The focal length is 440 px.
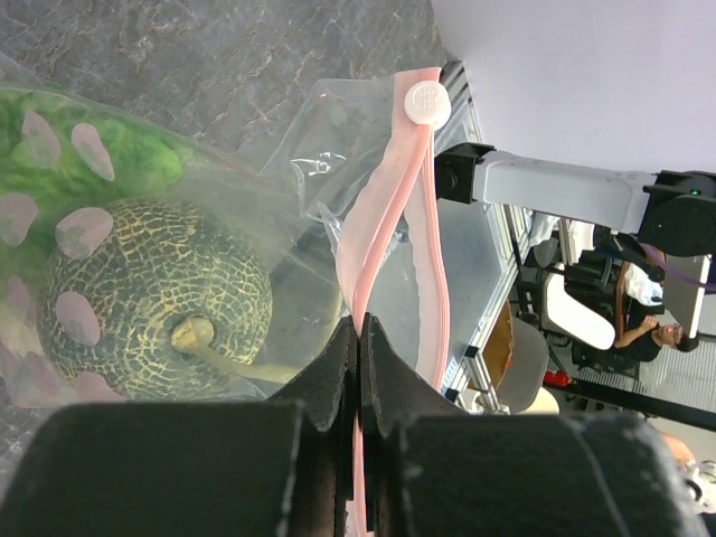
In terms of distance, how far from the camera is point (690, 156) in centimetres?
70.4

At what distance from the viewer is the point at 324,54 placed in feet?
1.728

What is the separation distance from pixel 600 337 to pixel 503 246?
8.378ft

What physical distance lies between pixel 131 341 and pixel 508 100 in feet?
2.536

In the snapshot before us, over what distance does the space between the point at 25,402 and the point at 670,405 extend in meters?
4.861

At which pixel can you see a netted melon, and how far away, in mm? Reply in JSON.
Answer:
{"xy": [157, 297], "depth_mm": 237}

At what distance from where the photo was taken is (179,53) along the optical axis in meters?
0.387

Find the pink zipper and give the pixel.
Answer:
[386, 213]

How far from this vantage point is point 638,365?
3.984 metres

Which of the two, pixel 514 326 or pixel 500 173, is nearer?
pixel 500 173

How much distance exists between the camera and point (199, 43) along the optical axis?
15.77 inches

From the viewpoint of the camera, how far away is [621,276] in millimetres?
3112

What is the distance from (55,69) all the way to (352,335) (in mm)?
335

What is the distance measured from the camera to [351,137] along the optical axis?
58.8cm

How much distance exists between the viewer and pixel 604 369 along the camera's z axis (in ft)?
13.519

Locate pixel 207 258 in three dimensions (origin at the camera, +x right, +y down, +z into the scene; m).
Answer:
(-0.091, -0.006, 0.254)

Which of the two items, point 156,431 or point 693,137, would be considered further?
point 693,137

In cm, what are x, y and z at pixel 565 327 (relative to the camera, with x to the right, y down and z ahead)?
(145.0, 41.2, 314.9)

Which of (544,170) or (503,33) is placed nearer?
(544,170)
